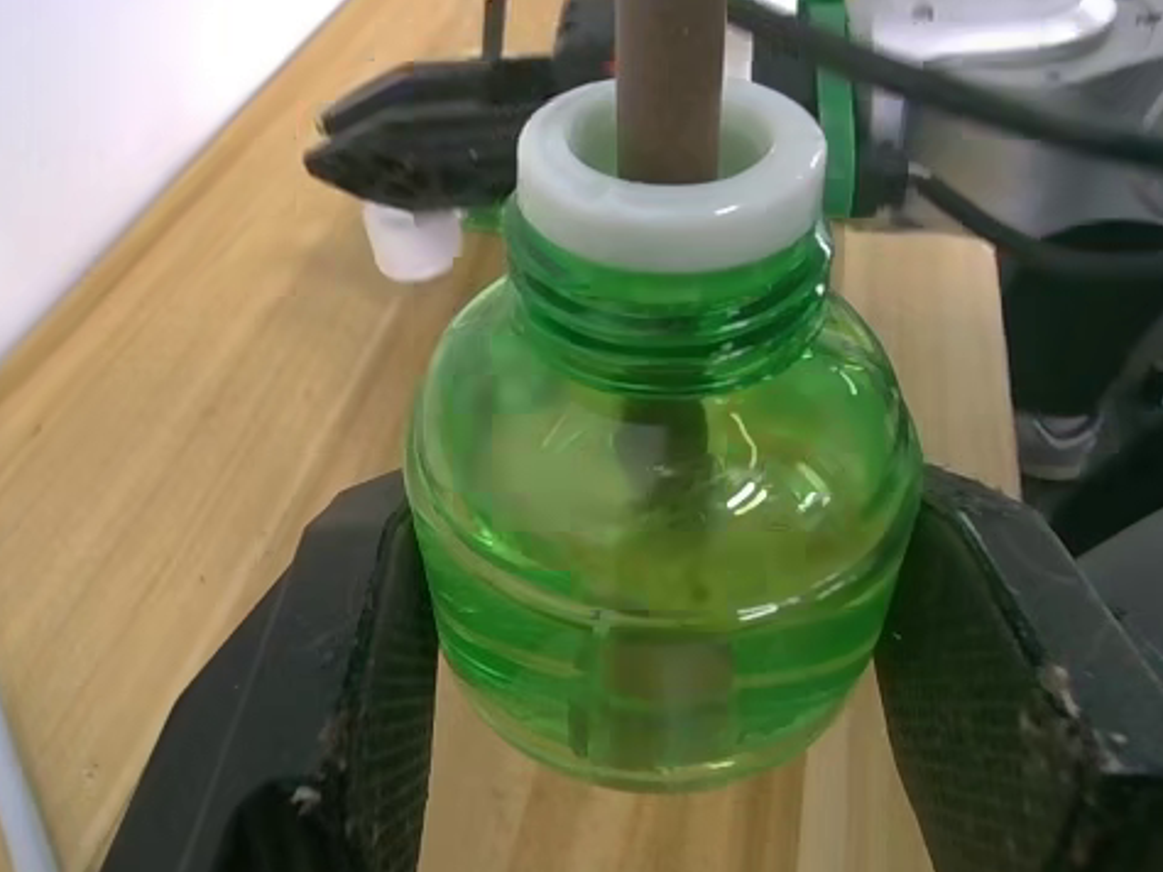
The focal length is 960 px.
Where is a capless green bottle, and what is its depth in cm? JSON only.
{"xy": [657, 537], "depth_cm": 7.0}
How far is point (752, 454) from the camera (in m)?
0.070
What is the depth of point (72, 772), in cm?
20.7
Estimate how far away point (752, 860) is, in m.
0.209
